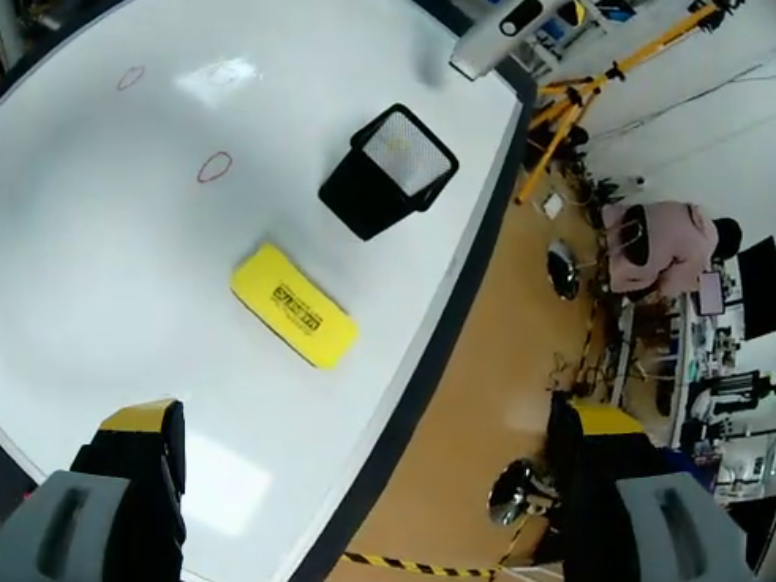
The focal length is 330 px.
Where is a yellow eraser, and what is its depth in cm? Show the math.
Location: (274, 288)
Edge pixels: (245, 262), (343, 353)
Size in the image = √((343 − 245)² + (353 − 262)²) = 134 px
True size ≈ 11.0 cm
Depth = focal length × true size / size in the image = 330 × 11.0 / 134 = 27.1 cm
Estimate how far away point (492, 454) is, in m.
1.276
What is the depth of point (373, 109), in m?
0.380
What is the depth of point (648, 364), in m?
2.095
